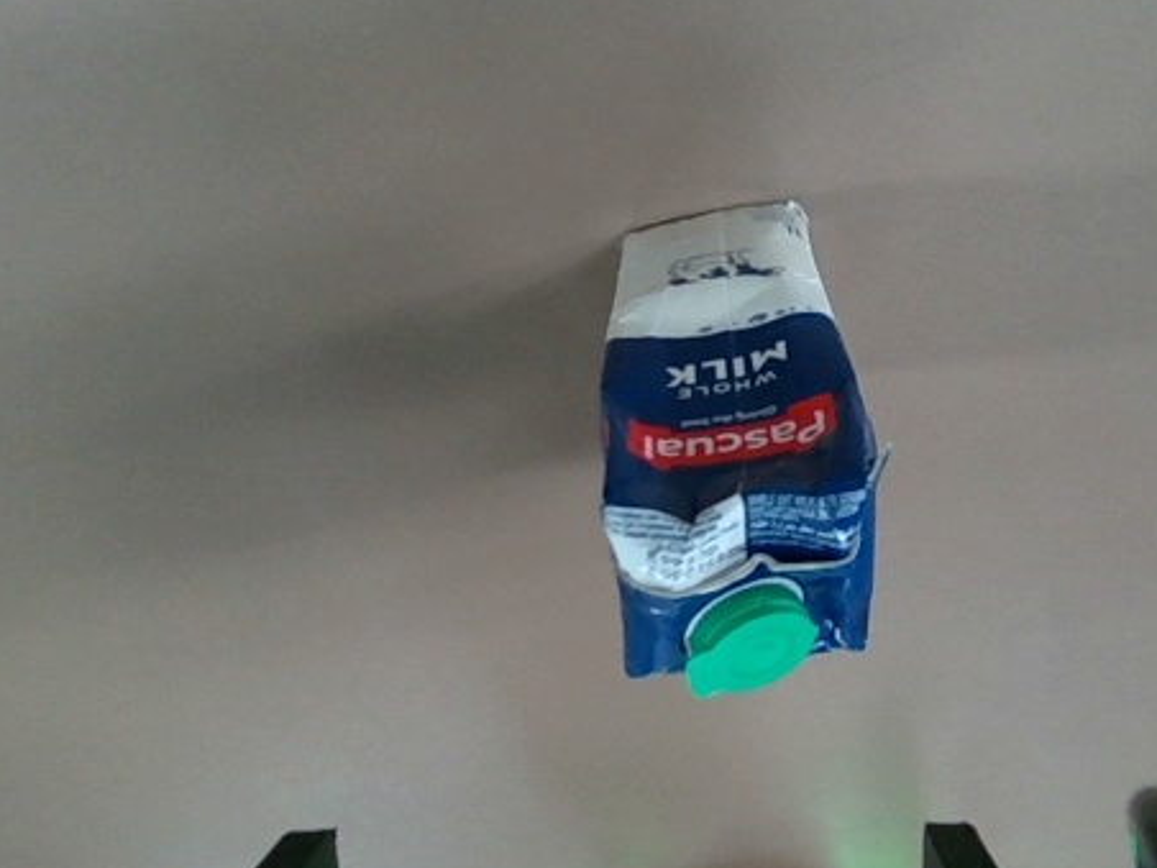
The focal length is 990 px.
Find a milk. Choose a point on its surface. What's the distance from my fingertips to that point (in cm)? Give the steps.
Where the fingertips would meet: at (631, 841), depth ≈ 16.4 cm
Milk: at (738, 477), depth ≈ 23.7 cm
Ahead = object depth - fingertip depth = 23.7 - 16.4 = 7.3 cm
Right of the fingertips ≈ 2.1 cm
Down from the fingertips ≈ -6.0 cm
Distance = sqrt(ahead^2 + right^2 + down^2) = sqrt(7.3^2 + 2.1^2 + (-6.0)^2) = 9.7 cm
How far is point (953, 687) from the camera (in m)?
0.549
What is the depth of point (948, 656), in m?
0.536
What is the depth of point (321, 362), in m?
0.427
